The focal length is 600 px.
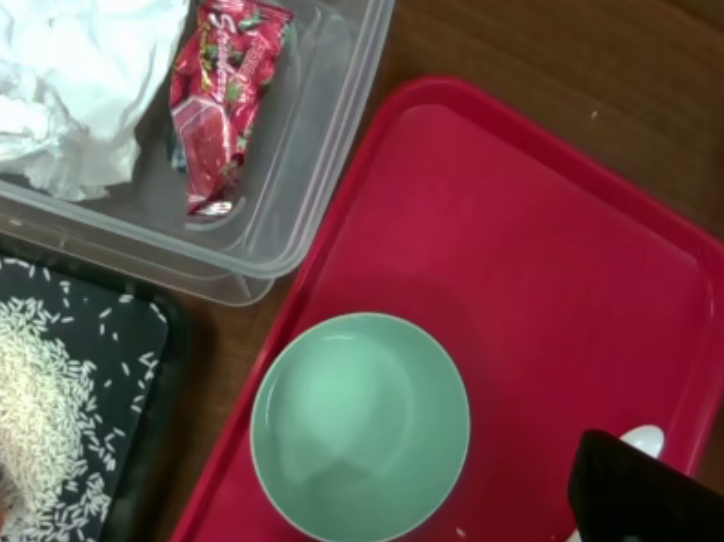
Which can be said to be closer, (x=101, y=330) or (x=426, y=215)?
(x=101, y=330)

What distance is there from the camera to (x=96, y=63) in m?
0.28

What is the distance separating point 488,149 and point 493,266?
0.248 ft

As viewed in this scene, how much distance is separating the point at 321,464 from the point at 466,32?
0.29 meters

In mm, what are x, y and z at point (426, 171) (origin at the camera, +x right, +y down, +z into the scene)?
(39, -63, 378)

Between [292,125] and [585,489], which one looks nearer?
[585,489]

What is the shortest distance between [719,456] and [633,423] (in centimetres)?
7.7

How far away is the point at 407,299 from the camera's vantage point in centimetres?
37.2

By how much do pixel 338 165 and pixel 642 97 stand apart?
0.28 metres

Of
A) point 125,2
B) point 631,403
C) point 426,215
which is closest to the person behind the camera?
point 125,2

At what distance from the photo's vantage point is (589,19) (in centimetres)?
42.7

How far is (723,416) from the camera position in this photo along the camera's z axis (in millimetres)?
454

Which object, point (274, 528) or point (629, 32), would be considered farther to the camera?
point (629, 32)

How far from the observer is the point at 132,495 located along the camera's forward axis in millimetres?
311

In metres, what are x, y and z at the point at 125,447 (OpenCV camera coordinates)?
(-0.129, 0.097, 0.313)

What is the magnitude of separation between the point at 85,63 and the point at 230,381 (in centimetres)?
18.8

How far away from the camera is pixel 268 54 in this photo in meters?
0.32

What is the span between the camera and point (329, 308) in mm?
354

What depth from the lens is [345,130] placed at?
26.0 cm

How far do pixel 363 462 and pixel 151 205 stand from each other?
19.3 cm

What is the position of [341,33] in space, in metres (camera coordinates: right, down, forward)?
(-0.013, -0.142, 0.351)

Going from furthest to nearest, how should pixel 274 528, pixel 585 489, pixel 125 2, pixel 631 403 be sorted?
pixel 631 403 → pixel 274 528 → pixel 125 2 → pixel 585 489

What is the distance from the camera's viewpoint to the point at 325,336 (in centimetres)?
34.7
